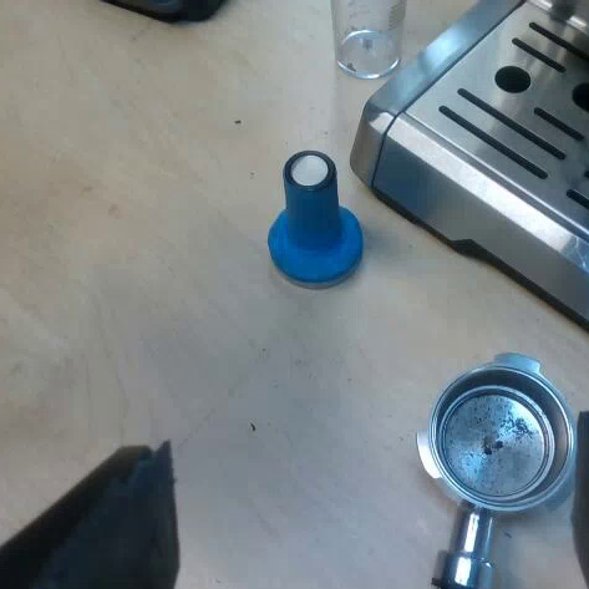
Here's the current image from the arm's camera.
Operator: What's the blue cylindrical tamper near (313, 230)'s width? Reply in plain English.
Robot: Maybe 1.7 in.
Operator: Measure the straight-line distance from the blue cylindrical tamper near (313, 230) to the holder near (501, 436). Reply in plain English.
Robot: About 5.4 in apart.
